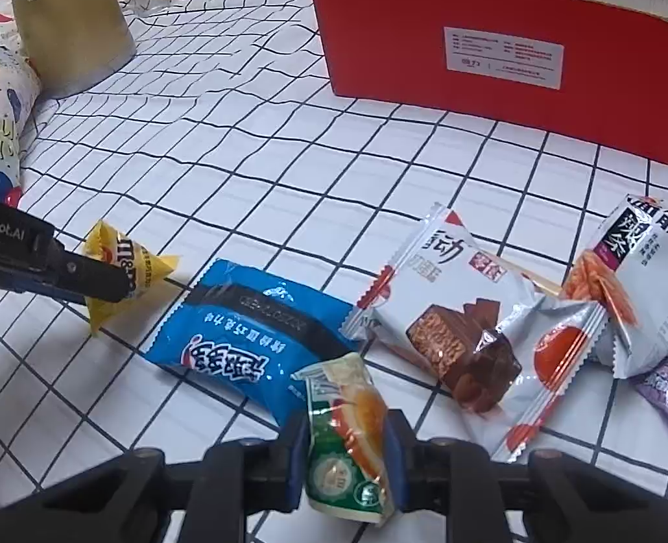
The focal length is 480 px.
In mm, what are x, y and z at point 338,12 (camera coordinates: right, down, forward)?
(2, -188, 314)

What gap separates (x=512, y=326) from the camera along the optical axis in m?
0.172

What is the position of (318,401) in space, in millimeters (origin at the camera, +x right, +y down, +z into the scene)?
(-5, 37, 133)

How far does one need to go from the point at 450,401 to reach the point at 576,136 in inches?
8.59

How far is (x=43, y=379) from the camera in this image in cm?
24.4

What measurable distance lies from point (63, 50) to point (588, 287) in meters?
0.620

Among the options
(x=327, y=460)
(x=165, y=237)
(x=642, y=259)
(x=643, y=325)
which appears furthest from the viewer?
(x=165, y=237)

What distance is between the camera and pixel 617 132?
277 mm

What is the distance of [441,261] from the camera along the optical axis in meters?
0.198

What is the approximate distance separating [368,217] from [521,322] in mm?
131

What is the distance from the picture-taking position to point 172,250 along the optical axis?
0.293 meters

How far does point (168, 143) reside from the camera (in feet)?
1.241

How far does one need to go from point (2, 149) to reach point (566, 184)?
47.8 cm

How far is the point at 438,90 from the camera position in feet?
1.086

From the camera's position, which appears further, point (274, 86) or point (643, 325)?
point (274, 86)

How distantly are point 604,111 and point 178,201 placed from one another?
0.972 feet

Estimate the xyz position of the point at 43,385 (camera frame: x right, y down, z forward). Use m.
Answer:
(-0.171, 0.063, 0.241)

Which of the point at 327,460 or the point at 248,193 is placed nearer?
the point at 327,460

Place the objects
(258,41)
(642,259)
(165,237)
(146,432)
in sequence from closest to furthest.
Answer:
(642,259)
(146,432)
(165,237)
(258,41)

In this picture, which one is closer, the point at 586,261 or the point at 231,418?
the point at 586,261

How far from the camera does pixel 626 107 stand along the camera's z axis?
25.9 cm

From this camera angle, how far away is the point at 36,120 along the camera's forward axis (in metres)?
0.510

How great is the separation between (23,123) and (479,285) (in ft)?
1.697
